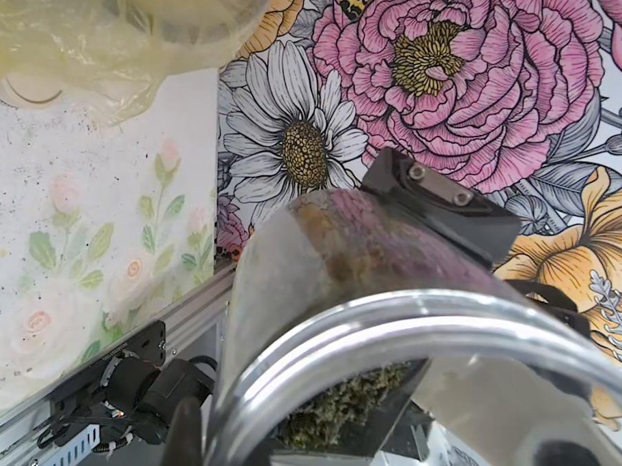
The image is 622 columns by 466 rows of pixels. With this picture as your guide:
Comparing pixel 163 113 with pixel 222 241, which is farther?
pixel 222 241

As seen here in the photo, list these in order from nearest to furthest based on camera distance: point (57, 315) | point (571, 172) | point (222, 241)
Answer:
point (57, 315), point (571, 172), point (222, 241)

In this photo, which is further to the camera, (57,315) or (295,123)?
(295,123)

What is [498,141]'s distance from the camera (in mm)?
660

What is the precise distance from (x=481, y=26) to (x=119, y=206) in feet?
1.70

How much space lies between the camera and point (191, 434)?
84 millimetres

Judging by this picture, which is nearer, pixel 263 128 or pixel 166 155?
pixel 166 155

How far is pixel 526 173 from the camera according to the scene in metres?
0.66

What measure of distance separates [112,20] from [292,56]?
1.989 feet

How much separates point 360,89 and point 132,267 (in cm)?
41.5

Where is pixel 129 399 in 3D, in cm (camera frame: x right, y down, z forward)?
(-22.9, 19.3, 56.8)

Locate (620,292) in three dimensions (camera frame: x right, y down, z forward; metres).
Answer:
(0.364, 0.060, 0.662)

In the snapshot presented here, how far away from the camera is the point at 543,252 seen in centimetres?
68.1

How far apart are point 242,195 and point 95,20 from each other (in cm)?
68.4

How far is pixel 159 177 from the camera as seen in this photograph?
0.61m

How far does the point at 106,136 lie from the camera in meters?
0.51

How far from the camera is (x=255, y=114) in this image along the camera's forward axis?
77.8cm

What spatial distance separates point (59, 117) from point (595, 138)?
0.63m

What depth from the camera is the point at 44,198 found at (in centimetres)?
44.4

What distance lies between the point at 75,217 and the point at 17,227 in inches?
2.92

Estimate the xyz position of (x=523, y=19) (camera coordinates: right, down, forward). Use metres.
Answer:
(0.258, -0.254, 0.611)

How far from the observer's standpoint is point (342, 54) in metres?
0.70

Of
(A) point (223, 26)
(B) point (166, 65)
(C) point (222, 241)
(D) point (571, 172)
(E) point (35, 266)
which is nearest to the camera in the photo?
(B) point (166, 65)
